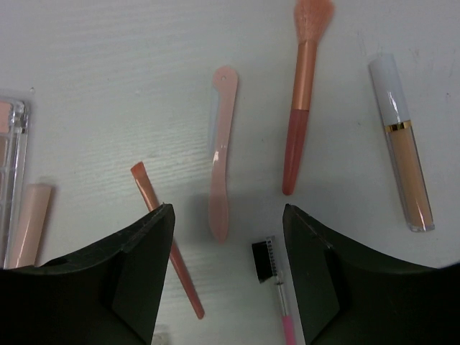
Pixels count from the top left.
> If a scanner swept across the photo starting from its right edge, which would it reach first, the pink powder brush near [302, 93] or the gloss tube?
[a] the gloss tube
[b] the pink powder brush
a
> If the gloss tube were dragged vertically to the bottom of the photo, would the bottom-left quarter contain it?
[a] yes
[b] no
b
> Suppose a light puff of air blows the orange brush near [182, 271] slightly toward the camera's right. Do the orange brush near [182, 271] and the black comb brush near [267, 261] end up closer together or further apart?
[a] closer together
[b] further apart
a
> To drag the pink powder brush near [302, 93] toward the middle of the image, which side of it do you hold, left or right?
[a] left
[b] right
a
